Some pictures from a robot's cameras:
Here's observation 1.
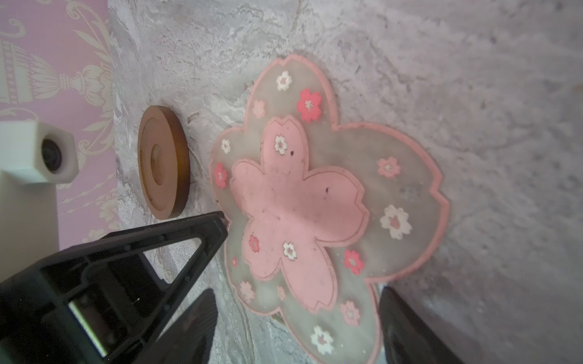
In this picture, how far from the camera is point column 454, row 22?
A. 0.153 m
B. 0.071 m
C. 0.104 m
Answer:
B.
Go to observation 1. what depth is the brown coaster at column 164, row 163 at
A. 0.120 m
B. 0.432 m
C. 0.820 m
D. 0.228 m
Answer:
D.
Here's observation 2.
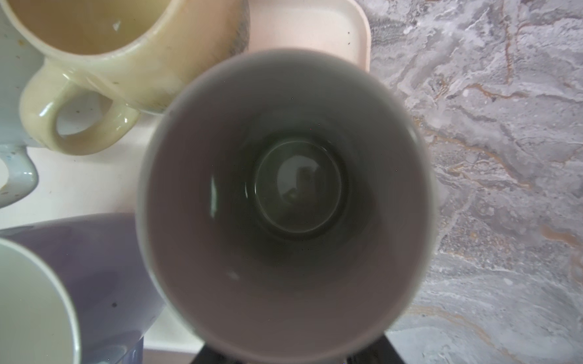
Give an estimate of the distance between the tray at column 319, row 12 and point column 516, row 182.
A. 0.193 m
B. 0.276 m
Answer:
A.
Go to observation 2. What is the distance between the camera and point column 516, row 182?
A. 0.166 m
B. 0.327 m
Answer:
A.
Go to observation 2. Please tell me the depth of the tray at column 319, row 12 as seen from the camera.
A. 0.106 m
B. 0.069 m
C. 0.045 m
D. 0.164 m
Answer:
D.
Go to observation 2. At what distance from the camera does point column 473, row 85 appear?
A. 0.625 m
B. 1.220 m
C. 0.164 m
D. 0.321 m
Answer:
C.
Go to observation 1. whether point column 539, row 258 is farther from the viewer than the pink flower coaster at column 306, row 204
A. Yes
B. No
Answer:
B.
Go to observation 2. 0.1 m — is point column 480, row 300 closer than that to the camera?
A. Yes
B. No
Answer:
B.
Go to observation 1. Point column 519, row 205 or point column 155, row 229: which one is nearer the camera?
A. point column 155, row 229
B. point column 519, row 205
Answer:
B.
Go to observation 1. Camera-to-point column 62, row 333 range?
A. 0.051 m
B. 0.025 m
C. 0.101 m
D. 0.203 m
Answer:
C.
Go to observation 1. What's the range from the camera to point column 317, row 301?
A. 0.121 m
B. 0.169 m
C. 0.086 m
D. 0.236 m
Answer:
A.
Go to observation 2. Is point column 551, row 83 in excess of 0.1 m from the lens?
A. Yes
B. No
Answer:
A.
